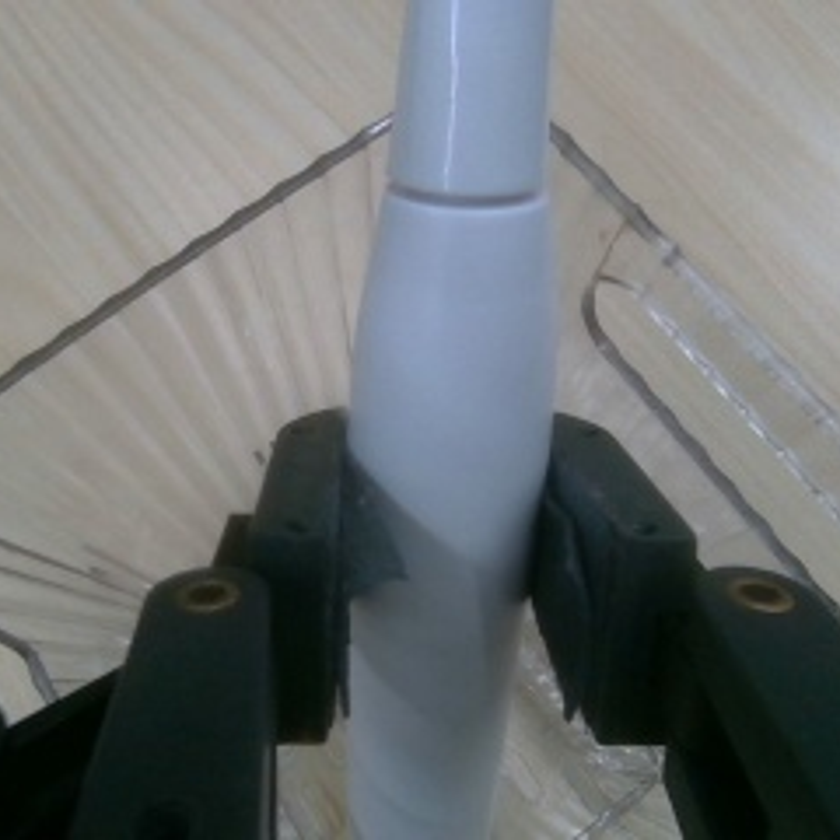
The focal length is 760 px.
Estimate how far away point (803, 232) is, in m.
0.223
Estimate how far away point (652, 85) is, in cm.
24.2
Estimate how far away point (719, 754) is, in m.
0.067
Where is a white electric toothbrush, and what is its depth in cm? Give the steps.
Position in the image: (456, 330)
Edges: (350, 413), (546, 425)
Span in the image = √((546 − 350)² + (425 − 413)²) = 196 px
Actual span ≈ 2.2 cm
Depth = focal length × actual span / span in the image = 760 × 2.2 / 196 = 8.5 cm
